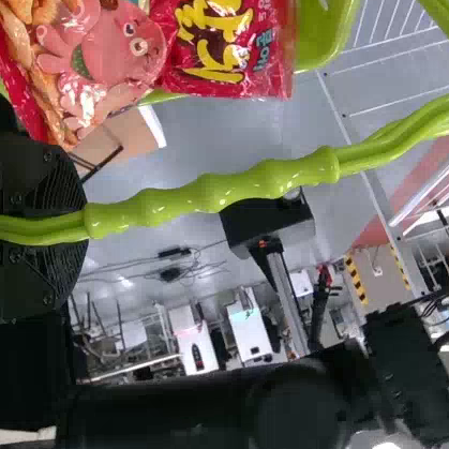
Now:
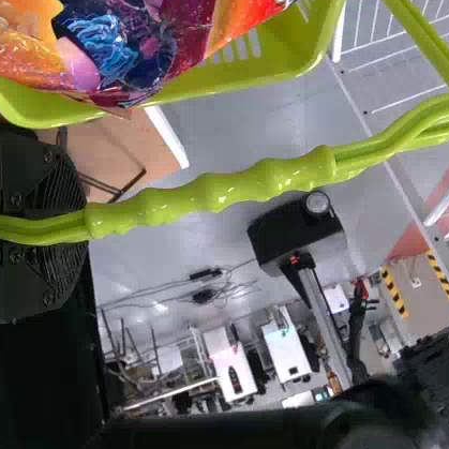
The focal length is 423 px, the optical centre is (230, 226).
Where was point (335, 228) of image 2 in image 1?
[305, 215]
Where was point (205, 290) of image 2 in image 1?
[172, 269]
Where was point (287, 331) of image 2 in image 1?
[252, 312]
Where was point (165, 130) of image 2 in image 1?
[145, 108]
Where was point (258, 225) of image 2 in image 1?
[232, 209]
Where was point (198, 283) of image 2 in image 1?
[166, 261]
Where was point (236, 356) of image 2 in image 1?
[200, 334]
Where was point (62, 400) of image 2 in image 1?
[30, 371]
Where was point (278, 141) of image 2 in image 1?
[255, 127]
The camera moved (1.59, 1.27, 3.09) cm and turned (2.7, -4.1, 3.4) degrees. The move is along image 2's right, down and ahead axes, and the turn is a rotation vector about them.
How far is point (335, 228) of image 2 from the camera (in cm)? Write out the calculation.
Same point in image 1: (305, 215)
Lens distortion: small
Without the rotation = (305, 215) rotated by (-2.7, 4.1, -3.4) degrees = (336, 230)
Shift in y = 230 − 228 = 2 px, too small to triangulate
Estimated depth ≈ 253.6 cm
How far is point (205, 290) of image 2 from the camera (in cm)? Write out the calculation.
Same point in image 1: (172, 269)
Lens distortion: small
Without the rotation = (172, 269) rotated by (-2.7, 4.1, -3.4) degrees = (206, 291)
Shift in x = 206 − 205 = 1 px, too small to triangulate
Estimated depth ≈ 399.5 cm
